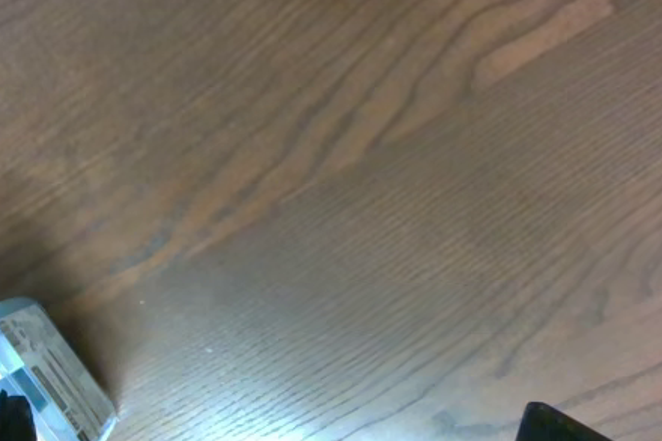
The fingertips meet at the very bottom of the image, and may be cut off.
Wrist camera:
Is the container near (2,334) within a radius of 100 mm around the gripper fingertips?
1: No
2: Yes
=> 1: No
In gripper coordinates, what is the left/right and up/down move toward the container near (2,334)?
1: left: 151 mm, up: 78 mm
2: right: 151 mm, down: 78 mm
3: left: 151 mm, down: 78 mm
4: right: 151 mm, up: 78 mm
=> 3: left: 151 mm, down: 78 mm
